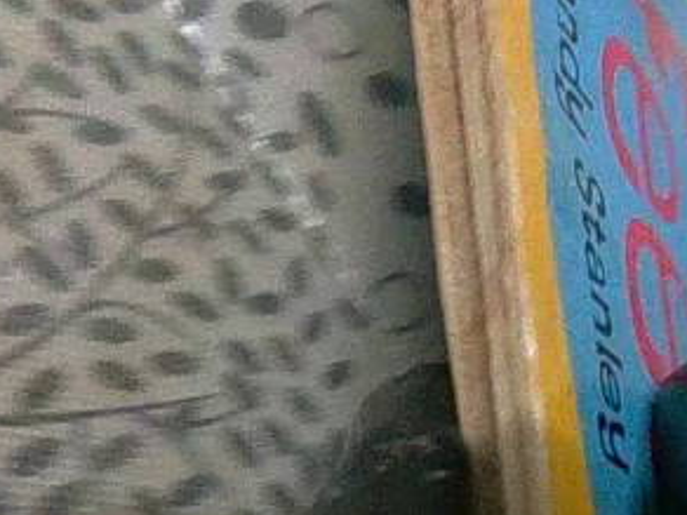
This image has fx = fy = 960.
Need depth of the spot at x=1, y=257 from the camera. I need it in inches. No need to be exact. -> around 3 inches
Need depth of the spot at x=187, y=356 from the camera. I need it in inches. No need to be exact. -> around 4 inches
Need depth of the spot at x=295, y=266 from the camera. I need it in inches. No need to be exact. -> around 4 inches
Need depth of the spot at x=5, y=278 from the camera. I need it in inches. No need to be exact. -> around 3 inches
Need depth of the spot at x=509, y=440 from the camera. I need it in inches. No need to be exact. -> around 3 inches
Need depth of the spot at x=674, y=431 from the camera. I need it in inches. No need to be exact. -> around 3 inches
